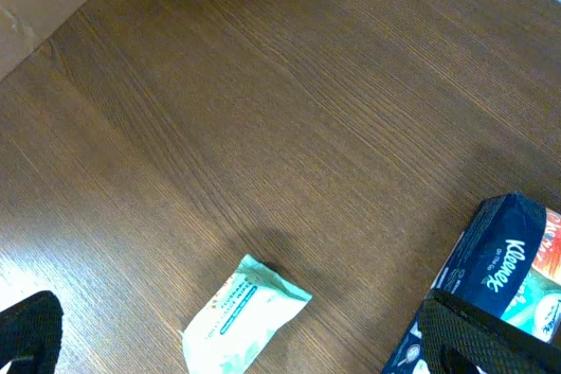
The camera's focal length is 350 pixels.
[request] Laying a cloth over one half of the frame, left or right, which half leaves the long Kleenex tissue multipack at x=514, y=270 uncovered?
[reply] Left.
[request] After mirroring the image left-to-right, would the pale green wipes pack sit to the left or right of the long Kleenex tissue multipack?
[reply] Right.
